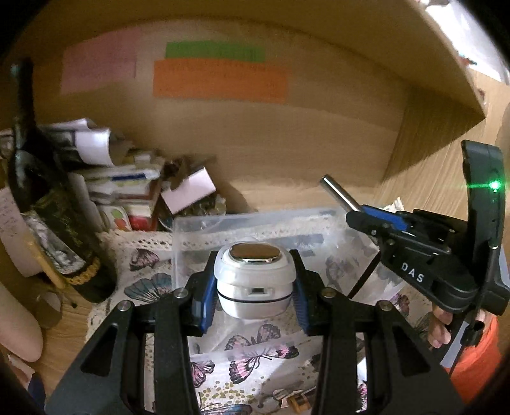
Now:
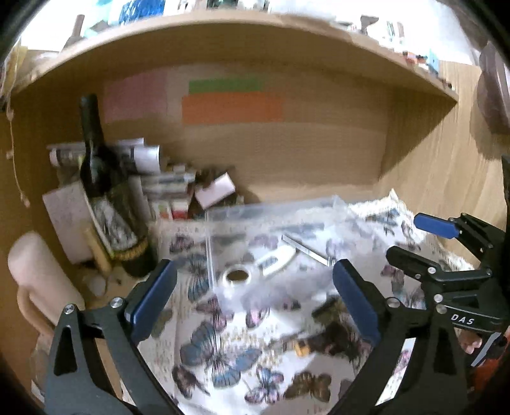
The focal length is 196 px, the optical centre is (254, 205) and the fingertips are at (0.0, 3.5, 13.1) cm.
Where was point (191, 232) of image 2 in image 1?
[156, 245]
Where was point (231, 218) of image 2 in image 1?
[208, 228]
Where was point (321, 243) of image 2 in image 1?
[320, 262]
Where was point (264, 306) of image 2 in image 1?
[252, 354]
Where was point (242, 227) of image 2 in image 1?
[222, 239]
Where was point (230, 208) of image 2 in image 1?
[206, 217]
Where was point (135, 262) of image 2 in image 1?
[87, 286]
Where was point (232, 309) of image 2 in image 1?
[211, 359]
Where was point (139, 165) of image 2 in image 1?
[83, 155]
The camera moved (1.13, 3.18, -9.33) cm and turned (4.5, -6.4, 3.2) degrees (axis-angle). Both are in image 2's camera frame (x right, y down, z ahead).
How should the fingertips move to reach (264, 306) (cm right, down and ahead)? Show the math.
Match in image 1: (252, 354)
Lens distortion: too large to triangulate
Depth ≈ 23.8 cm
Right of the camera ≈ 1.2 cm
Down from the camera ≈ 13.5 cm
From the fingertips = (right, down, depth) - fingertips = (1.2, 13.5, 23.8) - (0.0, 3.5, 13.1) = (1.2, 10.0, 10.7) cm
If I closed now, would that point be between the fingertips? no
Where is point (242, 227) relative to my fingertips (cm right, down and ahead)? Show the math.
Match in image 1: (222, 239)
Lens distortion: small
Without the rotation = (222, 239) rotated by (-4.5, 6.4, -3.2) degrees = (246, 256)
Shift in y = 256 - 227 = 29 px
Pixels from centre = 256 - 205 = 51 px
Depth = (focal length × move down - pixels from centre × move ahead) / shift = (196 × 3.18 - 51 × (-9.33)) / 29 = (623.28 - (-475.83)) / 29 = 1099.11 / 29 = 37.9 cm
Right of the camera = (x - centre x) × depth / focal length = (242 - 254) × 37.9 / 196 = -2.3 cm
Down from the camera = (y - centre y) × depth / focal length = (227 - 205) × 37.9 / 196 = 4.3 cm
From the fingertips = (right, down, depth) - fingertips = (-2.3, 4.3, 37.9) - (0.0, 3.5, 13.1) = (-2.3, 0.8, 24.8) cm
If I closed now, would that point be between the fingertips? no
